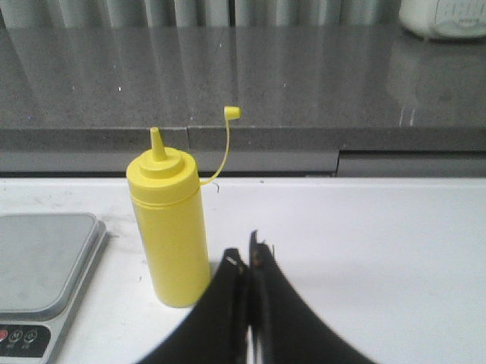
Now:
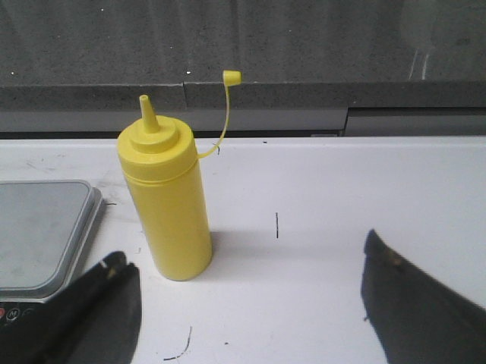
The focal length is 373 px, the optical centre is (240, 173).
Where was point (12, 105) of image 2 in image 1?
[26, 146]
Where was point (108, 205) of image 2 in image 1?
[111, 237]
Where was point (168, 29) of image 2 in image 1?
[174, 83]
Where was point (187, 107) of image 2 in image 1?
[189, 149]
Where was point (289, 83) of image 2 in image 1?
[284, 128]
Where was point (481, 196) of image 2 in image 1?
[467, 233]
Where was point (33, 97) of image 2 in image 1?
[47, 139]
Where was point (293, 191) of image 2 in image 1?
[288, 227]
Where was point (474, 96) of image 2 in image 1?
[454, 141]
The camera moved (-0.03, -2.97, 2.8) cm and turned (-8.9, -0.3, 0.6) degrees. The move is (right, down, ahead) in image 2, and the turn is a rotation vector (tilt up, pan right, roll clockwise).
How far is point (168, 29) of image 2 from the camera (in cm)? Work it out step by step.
Same point in image 1: (174, 83)
Lens distortion: small
Corrected for the turn = (174, 83) rotated by (8.9, 0.3, -0.6) degrees = (171, 20)
Parallax in y = 20 − 29 = -9 px, too small to triangulate
Depth ≈ 63.5 cm
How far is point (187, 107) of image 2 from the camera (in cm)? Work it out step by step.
Same point in image 1: (189, 149)
Lens distortion: small
Corrected for the turn = (189, 149) rotated by (8.9, 0.3, -0.6) degrees = (189, 90)
Parallax in y = 90 − 107 = -17 px
Pixels from centre = 90 − 173 = -83 px
Depth = (focal length × move down − pixels from centre × move ahead) ÷ parallax = (373 × (-2.97) − (-83) × 2.8) ÷ (-17) = (-1107.81 − (-232.4)) ÷ (-17) = -875.41 ÷ (-17) = 51.5 cm
